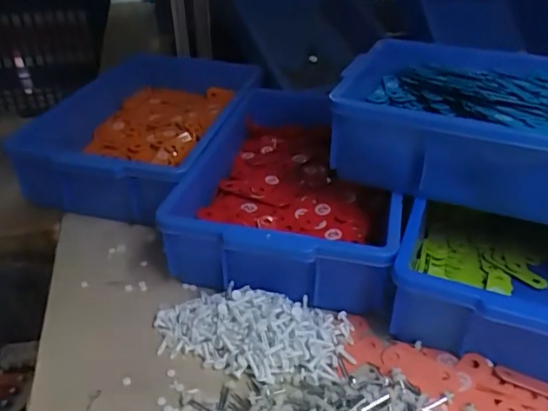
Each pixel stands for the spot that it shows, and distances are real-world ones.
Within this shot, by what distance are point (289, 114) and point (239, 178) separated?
6.55 inches

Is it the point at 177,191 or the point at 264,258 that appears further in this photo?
the point at 177,191

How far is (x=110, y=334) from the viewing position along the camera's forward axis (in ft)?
1.617

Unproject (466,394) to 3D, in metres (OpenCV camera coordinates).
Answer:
(0.166, 0.163, 0.422)

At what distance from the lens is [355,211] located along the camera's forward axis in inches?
22.82

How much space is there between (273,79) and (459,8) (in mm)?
471

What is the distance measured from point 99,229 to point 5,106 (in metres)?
1.021

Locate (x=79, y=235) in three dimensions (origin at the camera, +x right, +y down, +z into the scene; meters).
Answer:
(-0.240, 0.038, 0.618)

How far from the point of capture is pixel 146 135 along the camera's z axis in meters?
0.738

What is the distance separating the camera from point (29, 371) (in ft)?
3.309

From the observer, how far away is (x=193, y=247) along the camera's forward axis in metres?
0.494

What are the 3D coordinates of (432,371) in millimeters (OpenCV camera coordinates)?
(142, 149, 443)

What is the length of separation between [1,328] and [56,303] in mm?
612

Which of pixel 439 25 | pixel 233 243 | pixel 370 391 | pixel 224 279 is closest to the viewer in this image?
pixel 370 391

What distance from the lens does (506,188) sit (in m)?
0.482

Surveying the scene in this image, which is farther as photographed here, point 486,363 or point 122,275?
point 122,275

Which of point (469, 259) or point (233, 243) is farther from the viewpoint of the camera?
point (469, 259)

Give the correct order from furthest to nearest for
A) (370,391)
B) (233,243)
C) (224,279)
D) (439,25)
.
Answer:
1. (439,25)
2. (224,279)
3. (233,243)
4. (370,391)

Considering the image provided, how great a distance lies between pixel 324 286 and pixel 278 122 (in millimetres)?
325

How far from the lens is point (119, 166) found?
1.831ft

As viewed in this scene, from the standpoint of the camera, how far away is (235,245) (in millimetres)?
470

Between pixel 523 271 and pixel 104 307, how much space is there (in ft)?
1.496

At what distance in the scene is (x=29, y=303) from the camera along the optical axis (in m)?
1.002
